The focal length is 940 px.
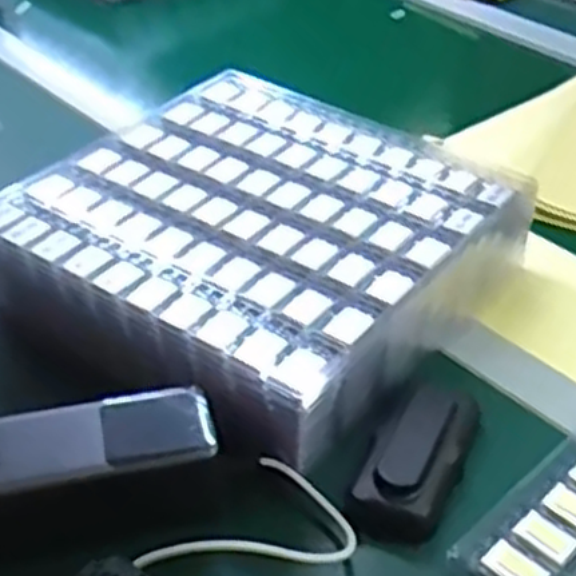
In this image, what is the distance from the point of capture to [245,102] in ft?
2.35

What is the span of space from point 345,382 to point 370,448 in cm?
4.1

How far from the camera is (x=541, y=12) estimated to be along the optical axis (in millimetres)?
1068

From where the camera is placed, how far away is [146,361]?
0.53 m

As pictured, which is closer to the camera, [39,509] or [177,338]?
[39,509]

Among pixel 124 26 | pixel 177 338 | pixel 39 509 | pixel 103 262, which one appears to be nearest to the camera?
pixel 39 509

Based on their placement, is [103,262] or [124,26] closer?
[103,262]

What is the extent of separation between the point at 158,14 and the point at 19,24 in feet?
0.55

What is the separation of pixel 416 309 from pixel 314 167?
0.14 metres

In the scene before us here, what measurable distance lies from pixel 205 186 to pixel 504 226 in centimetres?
19.7

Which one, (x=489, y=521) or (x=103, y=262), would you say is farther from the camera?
(x=103, y=262)

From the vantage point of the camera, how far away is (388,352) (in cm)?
53.7

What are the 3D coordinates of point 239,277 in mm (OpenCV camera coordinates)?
(-27, -6, 542)

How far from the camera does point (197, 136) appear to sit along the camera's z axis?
0.68m

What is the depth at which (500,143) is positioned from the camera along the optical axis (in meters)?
0.79

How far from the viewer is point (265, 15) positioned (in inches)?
46.12

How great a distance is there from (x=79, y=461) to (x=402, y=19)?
732mm

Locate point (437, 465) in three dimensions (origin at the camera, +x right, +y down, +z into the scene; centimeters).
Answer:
(7.9, 9.4, 49.1)

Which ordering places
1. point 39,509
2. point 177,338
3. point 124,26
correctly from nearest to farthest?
point 39,509, point 177,338, point 124,26

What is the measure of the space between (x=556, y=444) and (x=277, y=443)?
0.524 ft

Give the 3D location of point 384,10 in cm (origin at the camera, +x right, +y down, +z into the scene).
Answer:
(10.7, -30.6, 106.0)

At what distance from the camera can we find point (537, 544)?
0.47 metres

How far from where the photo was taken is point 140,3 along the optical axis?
1.10 metres
